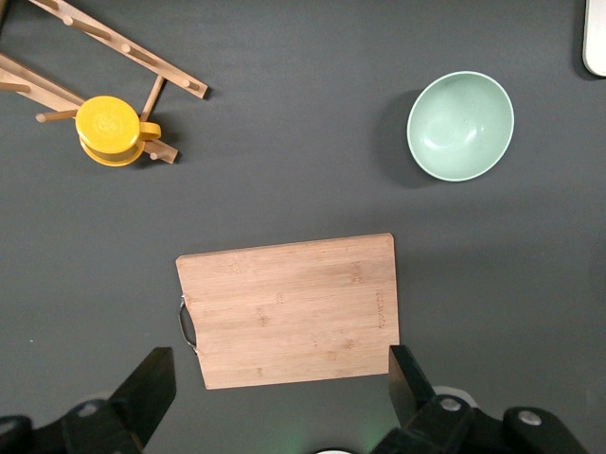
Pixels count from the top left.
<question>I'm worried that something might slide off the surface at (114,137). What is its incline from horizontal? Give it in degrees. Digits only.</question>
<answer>28</answer>
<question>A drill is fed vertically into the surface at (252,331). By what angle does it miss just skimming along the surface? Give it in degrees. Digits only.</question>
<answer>89</answer>
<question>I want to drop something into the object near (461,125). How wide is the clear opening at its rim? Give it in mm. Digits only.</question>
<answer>125</answer>
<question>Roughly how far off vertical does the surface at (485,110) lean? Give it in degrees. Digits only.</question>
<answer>40</answer>
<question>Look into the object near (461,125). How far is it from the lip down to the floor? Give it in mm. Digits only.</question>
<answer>44</answer>
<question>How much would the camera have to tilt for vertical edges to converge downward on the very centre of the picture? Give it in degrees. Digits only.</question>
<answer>15</answer>
